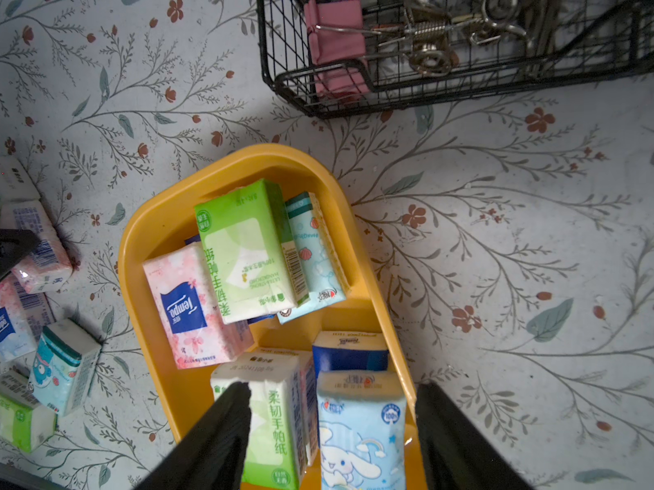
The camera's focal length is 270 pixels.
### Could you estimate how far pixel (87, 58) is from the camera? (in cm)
26.5

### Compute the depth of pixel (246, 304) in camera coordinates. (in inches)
6.8

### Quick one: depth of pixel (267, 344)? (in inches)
9.6

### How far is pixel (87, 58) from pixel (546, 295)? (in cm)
43.0

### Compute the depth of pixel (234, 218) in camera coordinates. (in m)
0.168

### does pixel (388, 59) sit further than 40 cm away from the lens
No.

